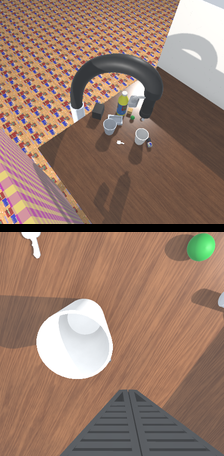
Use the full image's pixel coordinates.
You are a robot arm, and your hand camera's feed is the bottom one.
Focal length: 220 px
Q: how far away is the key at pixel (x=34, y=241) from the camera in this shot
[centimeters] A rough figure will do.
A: 24 cm
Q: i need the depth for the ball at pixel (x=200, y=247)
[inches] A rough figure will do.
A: 9 in
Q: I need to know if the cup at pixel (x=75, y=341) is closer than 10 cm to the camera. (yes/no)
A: no
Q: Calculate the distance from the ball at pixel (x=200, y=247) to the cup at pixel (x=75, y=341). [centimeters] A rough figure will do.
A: 17 cm
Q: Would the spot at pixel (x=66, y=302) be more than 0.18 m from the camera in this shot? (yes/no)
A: yes
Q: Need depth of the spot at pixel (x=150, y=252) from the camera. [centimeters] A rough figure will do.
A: 25 cm
